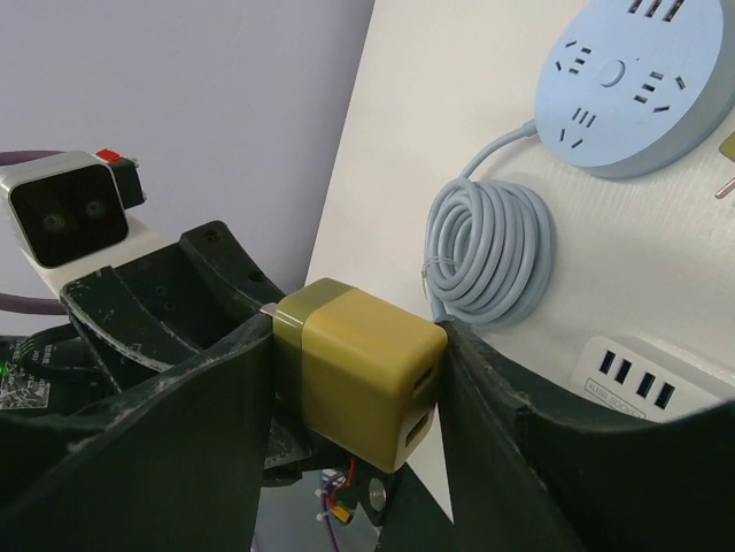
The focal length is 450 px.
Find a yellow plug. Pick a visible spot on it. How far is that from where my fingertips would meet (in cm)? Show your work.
Where the fingertips would meet: pixel (356, 329), depth ≈ 14.9 cm
Yellow plug: pixel (358, 359), depth ≈ 11.1 cm
Forward = object depth − fingertip depth = 11.1 − 14.9 = -3.8 cm
Right of the fingertips ≈ 0.1 cm
Down from the fingertips ≈ 0.3 cm
Total distance = √(forward² + right² + down²) = √((-3.8)² + 0.1² + 0.3²) = 3.8 cm
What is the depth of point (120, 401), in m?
0.079
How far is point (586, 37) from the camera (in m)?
0.272
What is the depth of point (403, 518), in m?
0.415
